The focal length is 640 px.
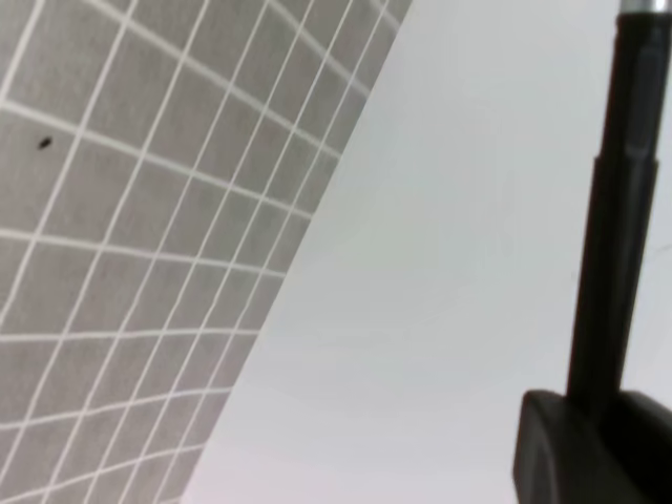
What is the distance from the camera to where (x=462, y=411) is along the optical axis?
416 mm

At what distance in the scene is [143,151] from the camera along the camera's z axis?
0.30 m

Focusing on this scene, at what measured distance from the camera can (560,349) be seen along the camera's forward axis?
392 millimetres

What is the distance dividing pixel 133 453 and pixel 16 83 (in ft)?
0.87

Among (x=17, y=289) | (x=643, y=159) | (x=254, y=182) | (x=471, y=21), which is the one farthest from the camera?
(x=471, y=21)

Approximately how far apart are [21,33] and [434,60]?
28.5 centimetres

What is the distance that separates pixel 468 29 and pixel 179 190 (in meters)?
0.23

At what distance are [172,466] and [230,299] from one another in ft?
0.46

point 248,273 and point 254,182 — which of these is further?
point 248,273

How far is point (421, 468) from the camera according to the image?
0.43 metres

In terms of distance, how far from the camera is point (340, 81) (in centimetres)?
42.5

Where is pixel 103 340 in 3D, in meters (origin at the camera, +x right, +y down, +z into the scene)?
(-0.116, 0.037, 0.337)

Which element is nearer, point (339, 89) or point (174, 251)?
point (174, 251)

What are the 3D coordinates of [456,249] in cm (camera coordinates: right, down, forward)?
(8.7, -1.4, 42.2)

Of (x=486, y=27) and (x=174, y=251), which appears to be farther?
(x=486, y=27)

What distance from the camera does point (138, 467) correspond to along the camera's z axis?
431 mm

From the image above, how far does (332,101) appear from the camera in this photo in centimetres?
42.7

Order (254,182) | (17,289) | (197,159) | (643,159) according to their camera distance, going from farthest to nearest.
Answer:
(254,182)
(197,159)
(17,289)
(643,159)

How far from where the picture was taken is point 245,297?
17.69 inches

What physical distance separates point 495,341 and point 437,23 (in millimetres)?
217

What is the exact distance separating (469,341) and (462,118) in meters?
0.15

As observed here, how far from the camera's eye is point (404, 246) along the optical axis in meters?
0.44

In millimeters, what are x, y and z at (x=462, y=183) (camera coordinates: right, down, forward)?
(91, -57, 422)
